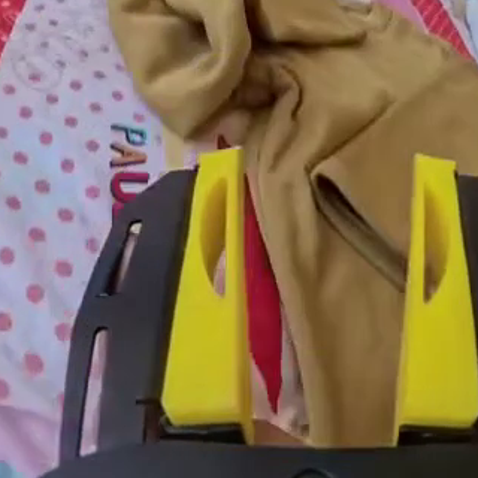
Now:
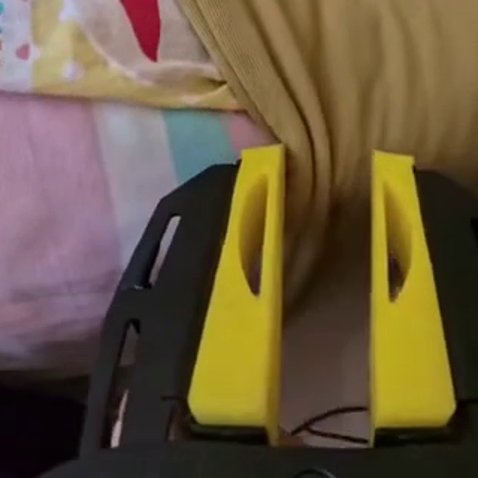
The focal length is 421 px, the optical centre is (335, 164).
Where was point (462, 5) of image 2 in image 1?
out of view
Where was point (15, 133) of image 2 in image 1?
hidden
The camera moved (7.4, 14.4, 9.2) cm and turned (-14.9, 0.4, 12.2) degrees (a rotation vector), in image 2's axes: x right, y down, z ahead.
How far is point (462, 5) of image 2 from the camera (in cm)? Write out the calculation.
In image 1: out of view, so can't triangulate
Depth ~ 31.5 cm
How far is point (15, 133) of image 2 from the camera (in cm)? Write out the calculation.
In image 1: hidden, so can't triangulate
Depth ~ 14.0 cm
